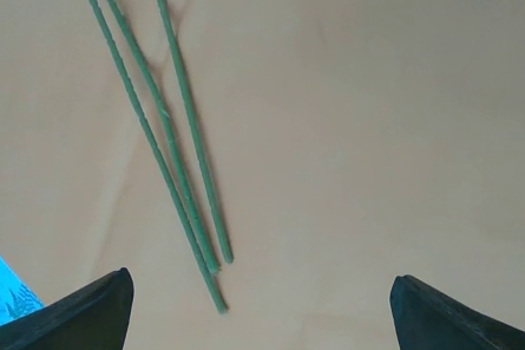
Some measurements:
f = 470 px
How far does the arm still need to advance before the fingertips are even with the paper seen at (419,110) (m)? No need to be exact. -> Estimated 0.11 m.
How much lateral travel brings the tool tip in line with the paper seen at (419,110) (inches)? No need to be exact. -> Should be 3 in to the right.
